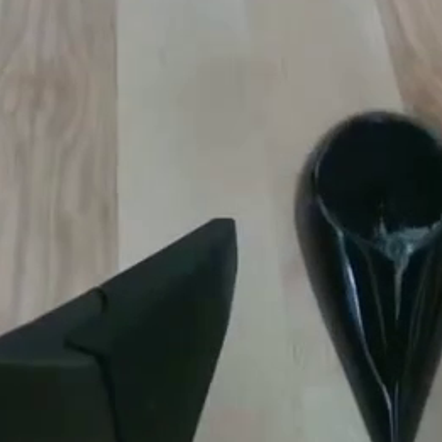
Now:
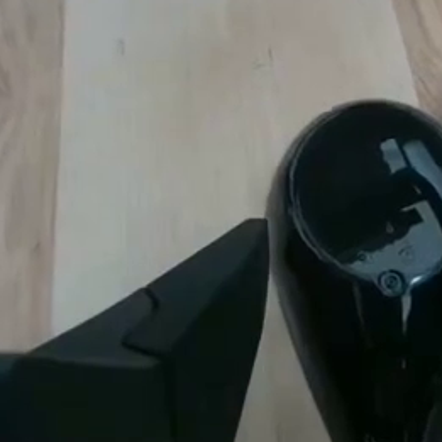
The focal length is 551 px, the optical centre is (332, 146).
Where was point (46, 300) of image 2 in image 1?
[114, 255]
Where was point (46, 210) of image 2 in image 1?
[110, 184]
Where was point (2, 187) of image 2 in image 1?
[75, 167]
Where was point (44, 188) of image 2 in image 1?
[108, 168]
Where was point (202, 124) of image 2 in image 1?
[230, 117]
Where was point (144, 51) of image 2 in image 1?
[182, 60]
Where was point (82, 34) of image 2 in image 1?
[131, 47]
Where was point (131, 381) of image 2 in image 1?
on the gripper
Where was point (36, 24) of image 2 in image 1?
[94, 39]
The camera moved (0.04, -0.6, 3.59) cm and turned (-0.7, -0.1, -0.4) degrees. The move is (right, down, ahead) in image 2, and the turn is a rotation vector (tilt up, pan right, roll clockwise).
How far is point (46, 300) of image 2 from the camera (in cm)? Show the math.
Match in image 1: (114, 255)
Lens distortion: small
With the camera's turn undone = (114, 255) rotated by (0.7, 0.1, 0.4) degrees = (115, 246)
Shift in x = 115 - 46 = 69 px
Pixels from centre = 115 - 332 = -217 px
Depth = (focal length * move right - pixels from centre * move ahead) / shift = (551 * 0.04 - (-217) * 3.59) / 69 = (22.04 - (-779.03)) / 69 = 801.07 / 69 = 11.6 cm
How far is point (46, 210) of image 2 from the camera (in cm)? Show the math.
Match in image 1: (110, 184)
Lens distortion: small
With the camera's turn undone = (110, 184) rotated by (0.7, 0.1, 0.4) degrees = (111, 176)
Shift in x = 111 - 46 = 65 px
Pixels from centre = 111 - 332 = -221 px
Depth = (focal length * move right - pixels from centre * move ahead) / shift = (551 * 0.04 - (-221) * 3.59) / 65 = (22.04 - (-793.39)) / 65 = 815.43 / 65 = 12.5 cm
